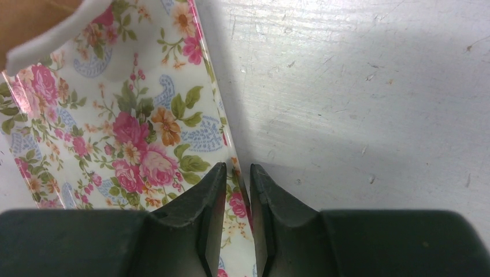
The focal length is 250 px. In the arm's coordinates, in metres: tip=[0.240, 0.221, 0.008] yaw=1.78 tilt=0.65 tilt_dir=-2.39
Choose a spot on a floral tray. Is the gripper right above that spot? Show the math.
Floral tray: at (116, 130)
Where the gripper would land: (240, 166)
Offset right in the image ≈ -0.098 m
Offset up in the image ≈ 0.013 m
Image right, in the arm's axes = (cos(yaw), sin(yaw)) = (cos(1.78), sin(1.78)) = (-0.208, 0.978)
Image up, in the arm's axes = (-sin(yaw), cos(yaw)) = (-0.978, -0.208)
Move = offset right × image right + offset up × image up = -0.098 × (-0.208, 0.978) + 0.013 × (-0.978, -0.208) = (0.008, -0.099) m
New position = tip + move = (0.240, 0.221) + (0.008, -0.099) = (0.248, 0.122) m
Length of the move = √(0.008² + (-0.099)²) = 0.099 m
Lined up (within 0.02 m)? 0.099 ≥ 0.02, so no
